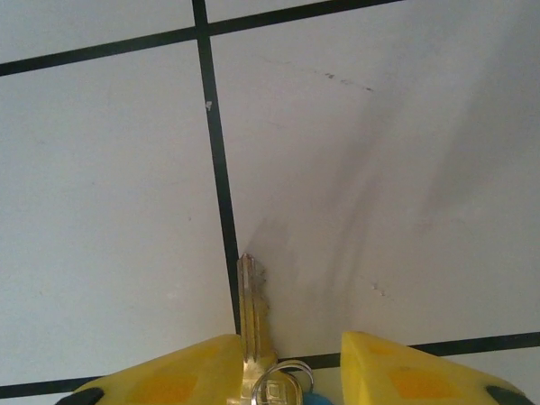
In this image, how far are the gripper's fingertips from the key at [252, 307] in centimeters? No need to be exact. Tell me briefly.
The fingertips are 2 cm from the key at [252, 307].
